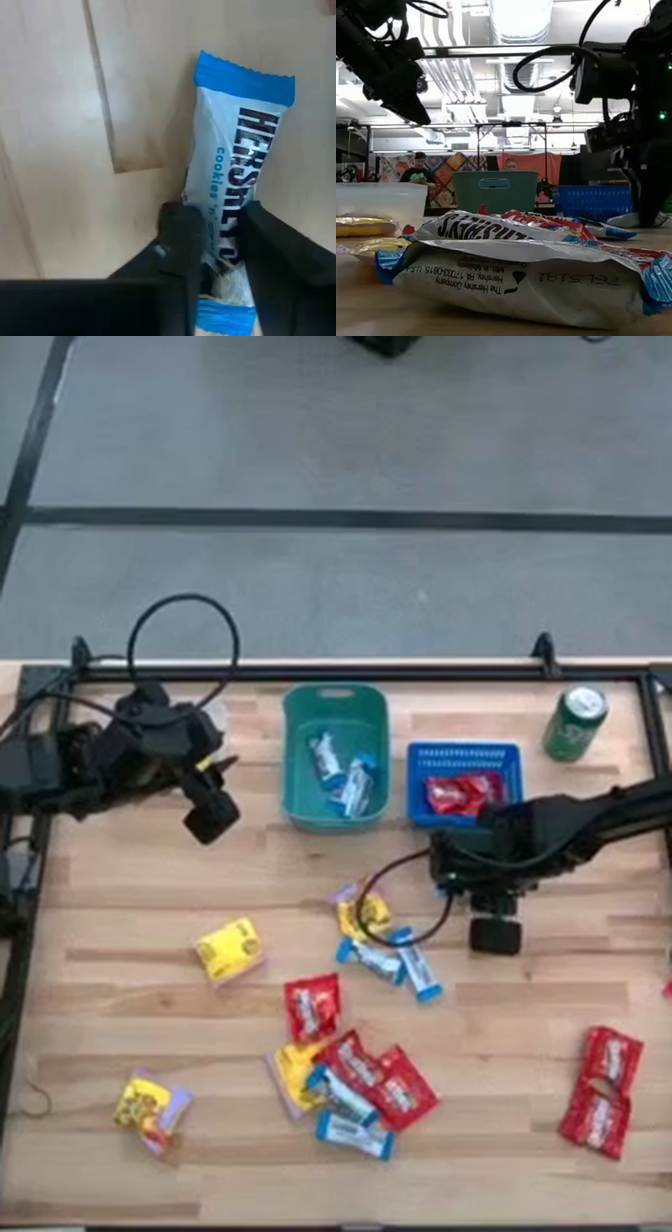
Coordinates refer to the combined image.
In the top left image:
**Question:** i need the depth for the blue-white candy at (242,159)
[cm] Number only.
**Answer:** 8.7

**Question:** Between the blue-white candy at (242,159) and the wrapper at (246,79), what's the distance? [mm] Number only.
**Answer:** 23

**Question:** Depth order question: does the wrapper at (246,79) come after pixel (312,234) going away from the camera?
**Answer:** no

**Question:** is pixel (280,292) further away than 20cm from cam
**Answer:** no

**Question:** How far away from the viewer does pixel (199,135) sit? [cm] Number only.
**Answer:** 8.8

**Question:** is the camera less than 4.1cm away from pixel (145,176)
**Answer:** no

